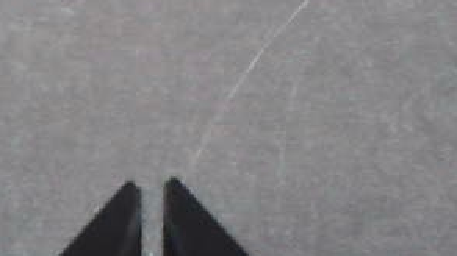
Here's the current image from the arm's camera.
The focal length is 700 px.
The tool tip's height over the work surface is 4.4 in.
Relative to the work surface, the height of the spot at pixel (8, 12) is 0.0 in.
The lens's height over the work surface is 8.1 in.
